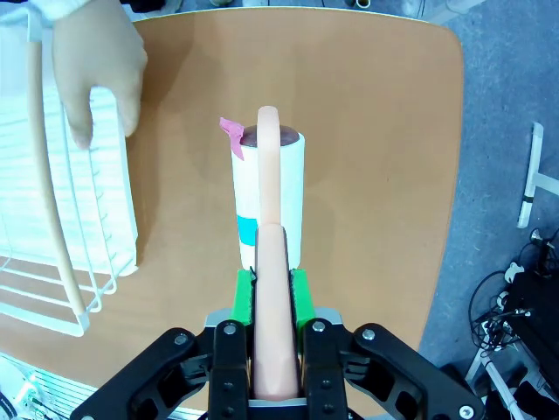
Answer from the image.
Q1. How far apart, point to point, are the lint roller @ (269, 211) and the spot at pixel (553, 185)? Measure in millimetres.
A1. around 1403 millimetres

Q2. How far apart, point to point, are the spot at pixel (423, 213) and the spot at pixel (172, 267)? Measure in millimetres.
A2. around 321 millimetres

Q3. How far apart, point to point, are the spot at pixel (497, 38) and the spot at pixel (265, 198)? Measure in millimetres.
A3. around 1350 millimetres

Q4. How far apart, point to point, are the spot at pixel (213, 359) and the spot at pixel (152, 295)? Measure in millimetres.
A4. around 353 millimetres

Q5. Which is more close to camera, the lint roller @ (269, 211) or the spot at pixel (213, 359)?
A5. the spot at pixel (213, 359)

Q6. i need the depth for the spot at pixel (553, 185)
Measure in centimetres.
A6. around 96.6 centimetres

